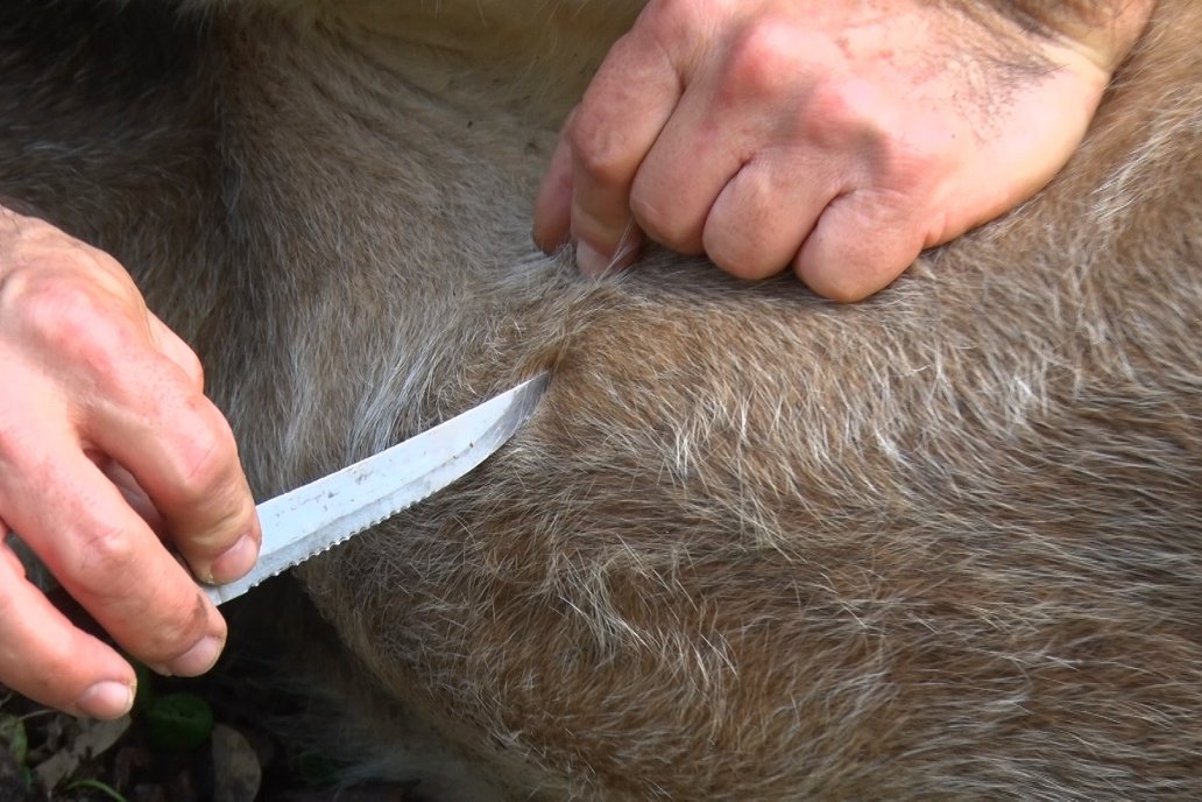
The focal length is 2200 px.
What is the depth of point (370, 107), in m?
0.694
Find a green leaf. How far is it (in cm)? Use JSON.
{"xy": [178, 722], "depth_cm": 73.2}
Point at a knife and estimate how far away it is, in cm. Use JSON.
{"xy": [380, 486], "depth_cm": 59.1}
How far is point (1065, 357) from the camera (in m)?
0.576
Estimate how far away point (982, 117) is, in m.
0.583
